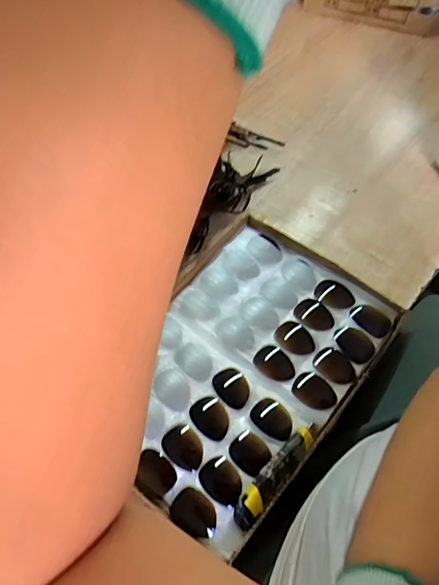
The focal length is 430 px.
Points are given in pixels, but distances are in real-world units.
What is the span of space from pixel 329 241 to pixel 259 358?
0.258 meters

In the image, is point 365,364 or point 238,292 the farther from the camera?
point 238,292

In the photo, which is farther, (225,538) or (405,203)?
(405,203)

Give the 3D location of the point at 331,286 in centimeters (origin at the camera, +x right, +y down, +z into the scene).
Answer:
(18.4, -1.0, 69.4)

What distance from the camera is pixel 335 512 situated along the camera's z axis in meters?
0.428

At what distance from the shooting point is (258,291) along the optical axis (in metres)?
0.675

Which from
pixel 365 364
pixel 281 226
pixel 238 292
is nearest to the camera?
pixel 365 364

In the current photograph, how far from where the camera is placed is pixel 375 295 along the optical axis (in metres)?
0.641

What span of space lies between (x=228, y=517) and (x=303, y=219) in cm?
51.1

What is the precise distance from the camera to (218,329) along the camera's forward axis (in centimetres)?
64.3

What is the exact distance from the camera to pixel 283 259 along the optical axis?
0.693m

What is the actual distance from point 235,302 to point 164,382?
16.4cm

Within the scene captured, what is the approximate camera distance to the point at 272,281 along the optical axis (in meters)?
0.675

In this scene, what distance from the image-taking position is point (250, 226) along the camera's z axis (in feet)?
2.391

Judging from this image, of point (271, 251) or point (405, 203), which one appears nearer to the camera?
point (271, 251)

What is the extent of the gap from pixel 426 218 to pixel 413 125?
313mm

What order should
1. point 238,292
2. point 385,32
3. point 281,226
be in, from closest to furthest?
point 238,292, point 281,226, point 385,32

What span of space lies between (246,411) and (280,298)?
0.187 metres

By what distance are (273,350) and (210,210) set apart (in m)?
0.265

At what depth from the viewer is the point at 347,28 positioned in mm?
1125

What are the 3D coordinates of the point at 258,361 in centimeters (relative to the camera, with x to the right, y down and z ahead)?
(5.9, 10.6, 64.1)

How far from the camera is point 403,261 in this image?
73.3cm

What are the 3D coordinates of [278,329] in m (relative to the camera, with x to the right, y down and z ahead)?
(0.091, 0.057, 0.649)
